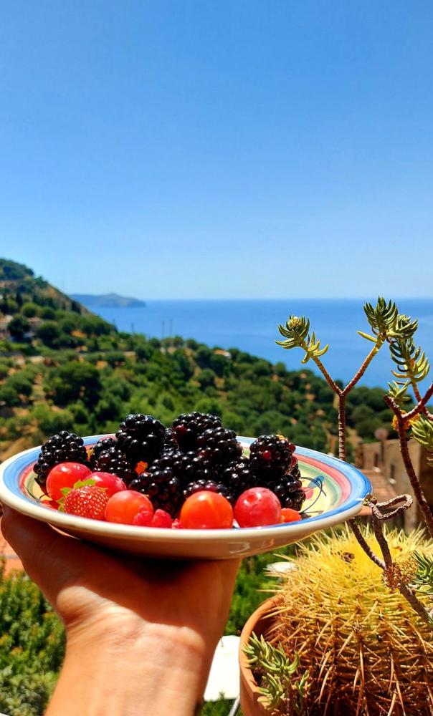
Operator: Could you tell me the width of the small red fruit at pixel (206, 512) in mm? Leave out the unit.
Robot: 28
